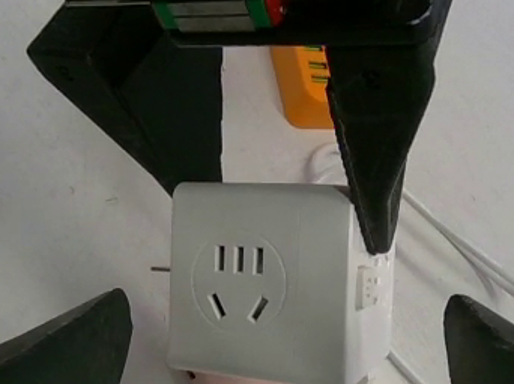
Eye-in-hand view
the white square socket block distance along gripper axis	0.5 in
